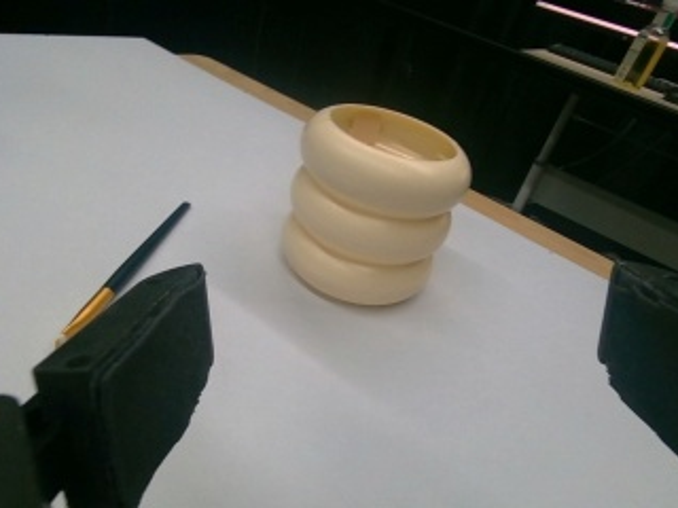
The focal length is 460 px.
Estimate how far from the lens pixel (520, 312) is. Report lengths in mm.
327 millimeters.

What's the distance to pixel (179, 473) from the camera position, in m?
0.181 meters.

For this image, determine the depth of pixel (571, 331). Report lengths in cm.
32.2 centimeters.

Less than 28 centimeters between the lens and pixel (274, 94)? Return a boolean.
False

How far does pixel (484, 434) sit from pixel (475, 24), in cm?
179.9 centimeters.

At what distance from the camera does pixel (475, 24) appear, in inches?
66.5 inches.

